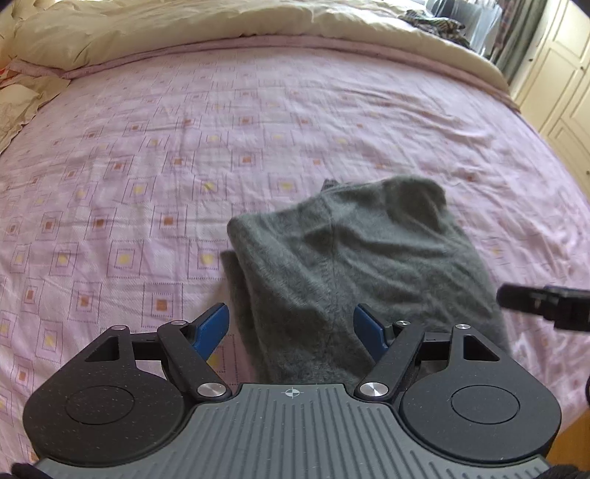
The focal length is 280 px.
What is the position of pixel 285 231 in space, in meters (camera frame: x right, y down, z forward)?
(-0.005, -0.013, 0.219)

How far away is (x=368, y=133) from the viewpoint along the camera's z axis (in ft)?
1.188

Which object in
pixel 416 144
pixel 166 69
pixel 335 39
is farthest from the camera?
pixel 335 39

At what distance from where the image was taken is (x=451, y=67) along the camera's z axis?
610 millimetres

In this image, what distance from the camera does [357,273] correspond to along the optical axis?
0.671 feet

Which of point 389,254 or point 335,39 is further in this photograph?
point 335,39

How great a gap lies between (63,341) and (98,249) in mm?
96

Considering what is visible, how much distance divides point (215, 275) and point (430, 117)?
460 mm

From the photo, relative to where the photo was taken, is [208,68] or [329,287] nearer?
[329,287]

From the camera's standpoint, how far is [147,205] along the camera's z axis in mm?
258

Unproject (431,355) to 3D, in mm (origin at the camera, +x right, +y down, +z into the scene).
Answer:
(50, 39, 84)

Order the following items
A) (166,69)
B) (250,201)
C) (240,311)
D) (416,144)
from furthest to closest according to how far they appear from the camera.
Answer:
(166,69) > (416,144) > (250,201) > (240,311)

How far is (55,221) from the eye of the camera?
0.231 meters

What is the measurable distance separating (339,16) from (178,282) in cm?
74.2

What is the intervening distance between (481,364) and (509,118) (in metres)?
0.889

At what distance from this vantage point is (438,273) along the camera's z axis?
20.8 cm

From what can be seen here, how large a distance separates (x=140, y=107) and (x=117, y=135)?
8.1 centimetres

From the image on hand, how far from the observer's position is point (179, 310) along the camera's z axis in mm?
207

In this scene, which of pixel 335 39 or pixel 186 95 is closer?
pixel 186 95

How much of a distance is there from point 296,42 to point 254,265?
639mm

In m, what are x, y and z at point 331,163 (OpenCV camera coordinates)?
(0.049, -0.102, 0.323)

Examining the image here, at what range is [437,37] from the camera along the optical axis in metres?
0.571

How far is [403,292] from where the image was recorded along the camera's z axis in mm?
197
